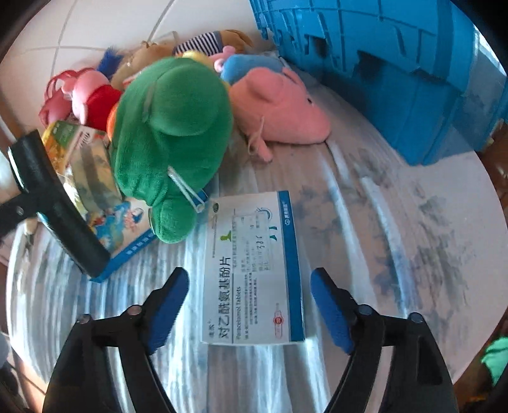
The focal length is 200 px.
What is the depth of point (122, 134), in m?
0.096
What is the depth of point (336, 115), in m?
0.227
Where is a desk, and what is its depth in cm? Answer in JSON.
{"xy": [397, 206], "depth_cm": 14.7}
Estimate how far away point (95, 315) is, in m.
0.146
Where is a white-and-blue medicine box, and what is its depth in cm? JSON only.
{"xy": [254, 270], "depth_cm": 13.4}
